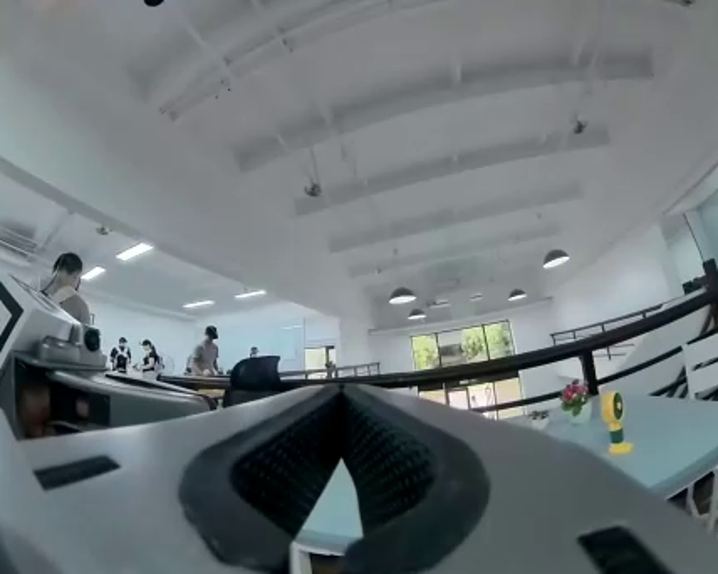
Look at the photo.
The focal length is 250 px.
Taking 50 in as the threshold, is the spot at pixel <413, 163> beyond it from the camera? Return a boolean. True
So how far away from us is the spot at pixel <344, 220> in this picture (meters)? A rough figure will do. 4.64 m
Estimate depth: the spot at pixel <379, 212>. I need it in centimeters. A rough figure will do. 455 cm
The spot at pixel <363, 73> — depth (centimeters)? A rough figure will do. 197 cm
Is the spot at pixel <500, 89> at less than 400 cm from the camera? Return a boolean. True
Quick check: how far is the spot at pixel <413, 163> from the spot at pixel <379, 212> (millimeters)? 1249 mm
